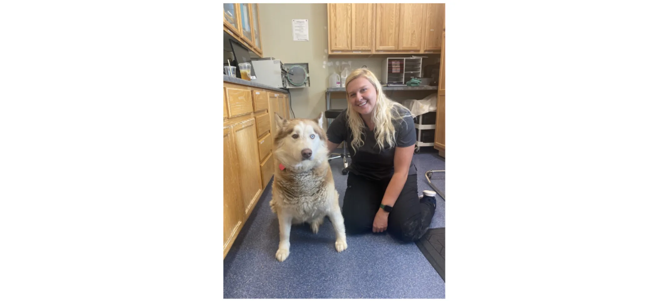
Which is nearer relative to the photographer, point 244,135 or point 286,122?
point 286,122

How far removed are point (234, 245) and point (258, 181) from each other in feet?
1.57

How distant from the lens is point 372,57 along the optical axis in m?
3.18

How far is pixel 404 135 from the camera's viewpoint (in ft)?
4.09

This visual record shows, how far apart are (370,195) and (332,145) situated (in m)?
0.42

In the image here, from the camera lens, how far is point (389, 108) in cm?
126

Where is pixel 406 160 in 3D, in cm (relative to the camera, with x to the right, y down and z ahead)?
(42, 6, 128)

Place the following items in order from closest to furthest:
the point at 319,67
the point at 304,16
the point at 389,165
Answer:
the point at 389,165
the point at 304,16
the point at 319,67

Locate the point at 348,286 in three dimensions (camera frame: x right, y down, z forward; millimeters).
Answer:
(62, 605, 961)

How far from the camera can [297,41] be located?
2980 millimetres

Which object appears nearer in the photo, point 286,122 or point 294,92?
point 286,122

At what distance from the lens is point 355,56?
3123 mm

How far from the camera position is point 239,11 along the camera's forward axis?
2211 millimetres

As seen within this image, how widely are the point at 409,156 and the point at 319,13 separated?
257 centimetres

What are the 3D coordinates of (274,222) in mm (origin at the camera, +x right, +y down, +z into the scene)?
(-418, 498, 1500)

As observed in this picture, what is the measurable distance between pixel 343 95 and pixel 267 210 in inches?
82.5

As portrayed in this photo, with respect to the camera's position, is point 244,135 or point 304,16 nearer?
point 244,135

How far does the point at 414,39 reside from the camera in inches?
114

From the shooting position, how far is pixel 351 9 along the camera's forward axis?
283cm

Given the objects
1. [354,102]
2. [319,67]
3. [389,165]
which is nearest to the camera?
[354,102]

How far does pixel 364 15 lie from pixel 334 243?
8.97 feet

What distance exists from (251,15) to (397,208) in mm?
2696

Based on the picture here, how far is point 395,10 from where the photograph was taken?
2771mm
